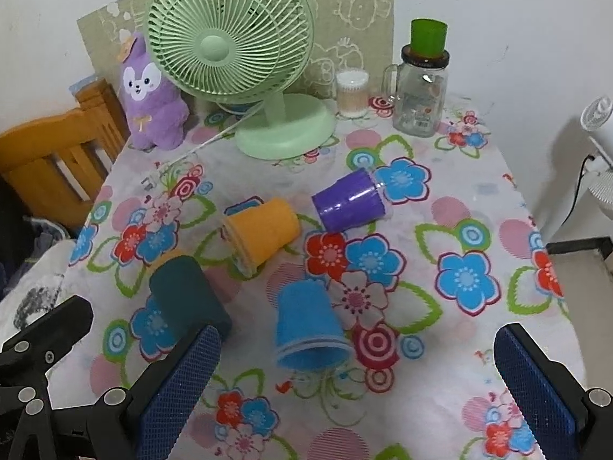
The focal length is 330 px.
Input: If you crop this photo from the top edge downward, is the purple cup at (354, 201) the last of the two to be cut away, compared with the green fan? Return JSON.
Output: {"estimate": "yes"}
Input: From the camera's viewpoint, should the green fan be moved right or left to close the sideways gap to the green cap at (426, 31)? Return JSON.
Output: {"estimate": "right"}
Input: If the green fan rolls and bumps the purple cup at (354, 201), does the purple cup at (354, 201) get pushed right or left as the camera sees it? Return JSON.
Output: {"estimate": "right"}
Input: Sorting the blue cup at (309, 335) and the green cap at (426, 31) by pixel x in descending order, which comes first, the green cap at (426, 31) or the blue cup at (309, 335)? Return JSON.
Output: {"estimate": "the green cap"}
